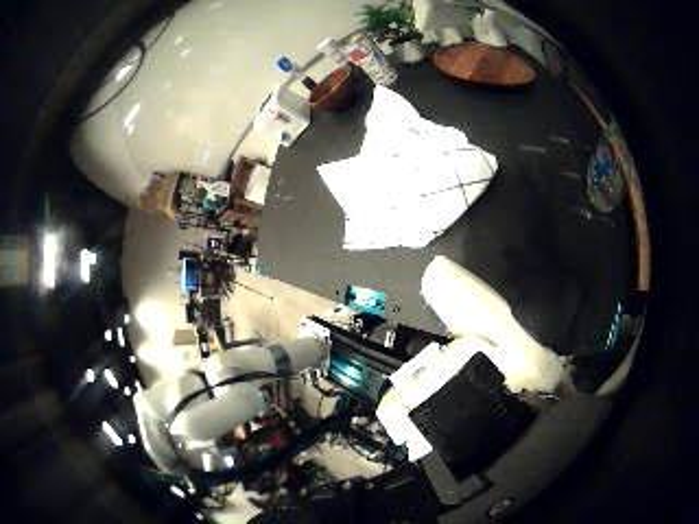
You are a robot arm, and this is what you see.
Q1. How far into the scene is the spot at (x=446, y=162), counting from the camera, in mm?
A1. 197 mm

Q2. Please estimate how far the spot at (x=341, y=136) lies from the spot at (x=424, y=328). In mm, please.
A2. 520 mm

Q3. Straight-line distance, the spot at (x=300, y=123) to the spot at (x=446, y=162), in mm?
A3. 600 mm

